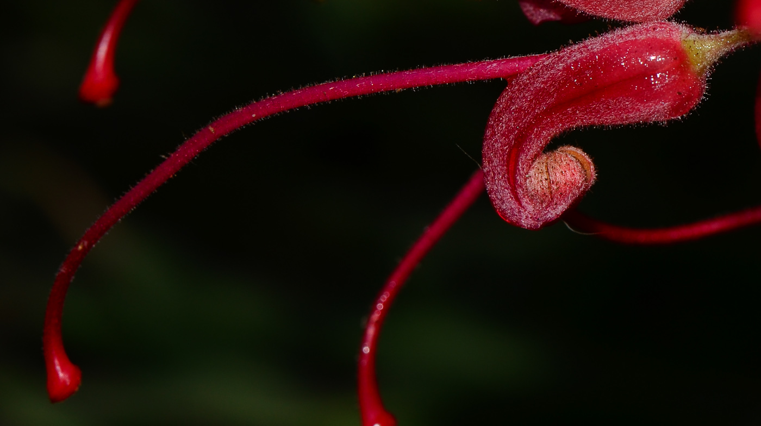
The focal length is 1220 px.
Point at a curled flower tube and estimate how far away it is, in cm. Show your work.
Pixel: (583, 102)
Endpoints: (487, 186), (743, 31)
Size in the image = sqrt((743 - 487)**2 + (186 - 31)**2) = 299 px
Real size ~ 1.2 cm
Depth = focal length * real size / size in the image = 1220 * 1.2 / 299 = 4.9 cm
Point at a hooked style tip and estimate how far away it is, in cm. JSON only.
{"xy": [62, 376], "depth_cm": 5.6}
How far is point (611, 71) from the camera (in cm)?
4.7
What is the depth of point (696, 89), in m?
0.046
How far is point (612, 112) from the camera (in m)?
0.047
